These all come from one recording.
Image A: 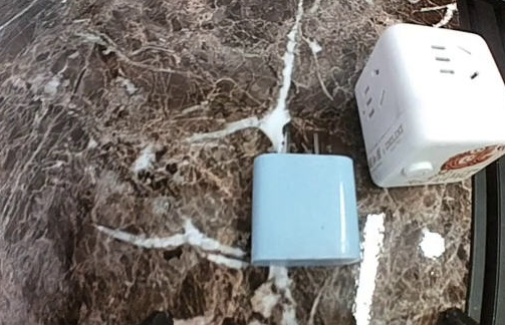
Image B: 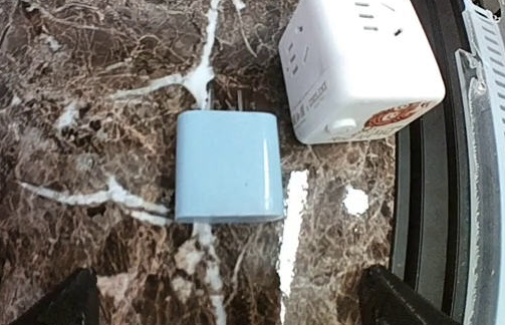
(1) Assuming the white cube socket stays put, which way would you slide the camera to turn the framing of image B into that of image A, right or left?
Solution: left
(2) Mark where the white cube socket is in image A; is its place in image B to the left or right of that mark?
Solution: left
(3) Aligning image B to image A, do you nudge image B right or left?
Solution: right
